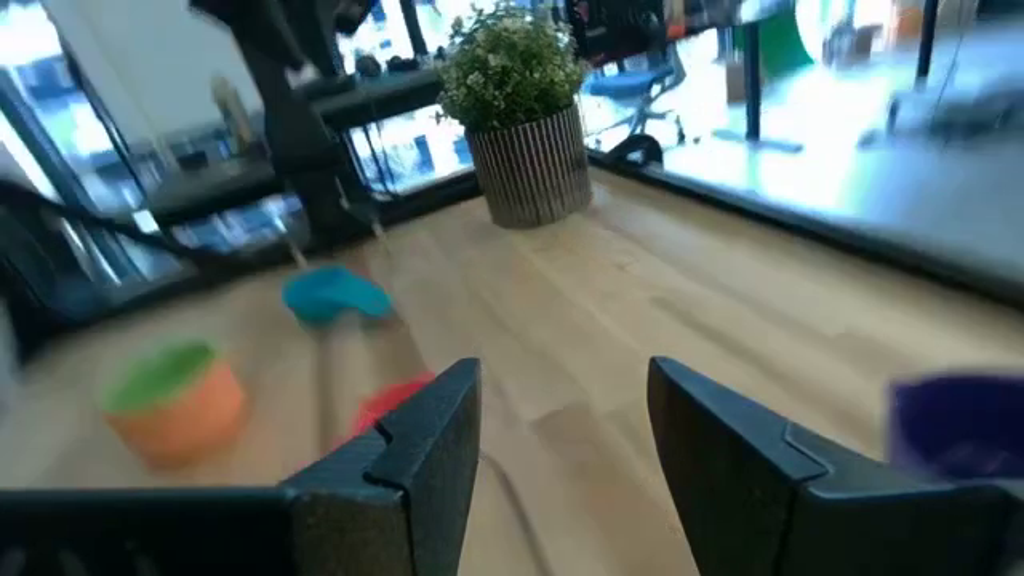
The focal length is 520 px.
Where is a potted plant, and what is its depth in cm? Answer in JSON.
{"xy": [514, 71], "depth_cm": 51.2}
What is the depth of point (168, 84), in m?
2.561
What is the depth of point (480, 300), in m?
0.476
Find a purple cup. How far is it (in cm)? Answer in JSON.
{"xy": [954, 410], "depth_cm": 22.2}
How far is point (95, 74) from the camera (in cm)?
248.1
